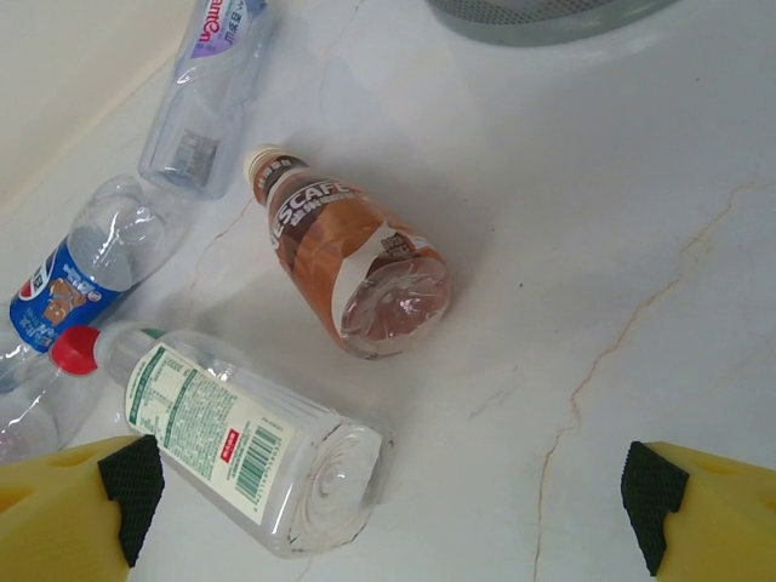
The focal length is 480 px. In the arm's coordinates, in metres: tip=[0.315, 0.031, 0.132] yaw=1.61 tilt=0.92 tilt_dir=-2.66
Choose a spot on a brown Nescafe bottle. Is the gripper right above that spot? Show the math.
Brown Nescafe bottle: at (372, 279)
Going straight down, the gripper lands at: (535, 461)
Error right in the picture: about -0.040 m
Error up in the picture: about 0.066 m
Picture right, in the arm's axes = (cos(yaw), sin(yaw)) = (cos(1.61), sin(1.61)) = (-0.039, 0.999)
Picture up, in the arm's axes = (-sin(yaw), cos(yaw)) = (-0.999, -0.039)
Move = error right * picture right + error up * picture up = -0.040 * (-0.039, 0.999) + 0.066 * (-0.999, -0.039) = (-0.064, -0.043) m
New position = tip + move = (0.315, 0.031) + (-0.064, -0.043) = (0.251, -0.012) m
Length of the move = sqrt((-0.064)^2 + (-0.043)^2) = 0.077 m
Lined up (within 0.02 m)? 0.077 >= 0.02, so no
